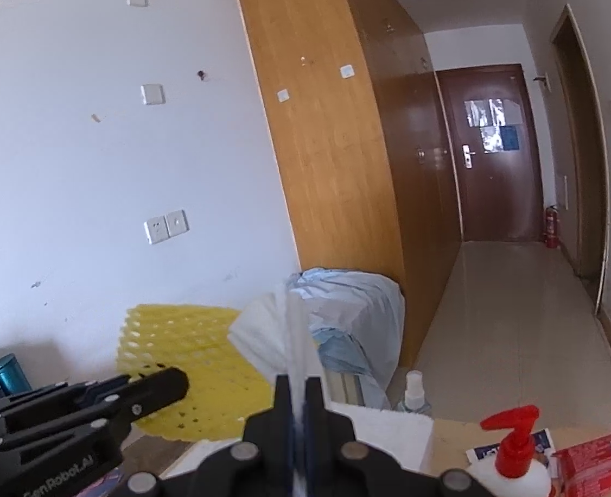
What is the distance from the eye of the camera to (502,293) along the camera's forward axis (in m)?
2.239

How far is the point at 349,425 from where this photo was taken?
0.087 m

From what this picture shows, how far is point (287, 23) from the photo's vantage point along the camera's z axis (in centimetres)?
143.0

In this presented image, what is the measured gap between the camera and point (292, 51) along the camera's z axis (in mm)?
1476

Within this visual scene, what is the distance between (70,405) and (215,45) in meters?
1.671

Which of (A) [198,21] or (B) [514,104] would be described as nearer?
(A) [198,21]

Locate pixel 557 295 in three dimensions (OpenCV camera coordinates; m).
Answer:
(1.928, 0.268, 1.989)

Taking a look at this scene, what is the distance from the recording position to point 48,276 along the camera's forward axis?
767 millimetres

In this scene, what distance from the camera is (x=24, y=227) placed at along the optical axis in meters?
0.712

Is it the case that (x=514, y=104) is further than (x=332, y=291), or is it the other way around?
(x=514, y=104)

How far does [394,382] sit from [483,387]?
1.520 feet

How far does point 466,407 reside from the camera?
1255 millimetres

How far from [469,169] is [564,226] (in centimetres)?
125.7

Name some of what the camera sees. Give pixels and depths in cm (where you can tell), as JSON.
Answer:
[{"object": "flat yellow mesh", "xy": [183, 359]}, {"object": "white foam sheet", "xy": [297, 343], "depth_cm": 10.5}]

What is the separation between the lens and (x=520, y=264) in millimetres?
2679

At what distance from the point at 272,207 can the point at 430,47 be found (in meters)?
3.101

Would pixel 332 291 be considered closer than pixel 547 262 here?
Yes

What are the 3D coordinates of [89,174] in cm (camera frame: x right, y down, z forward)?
(-69.0, -26.7, 90.1)
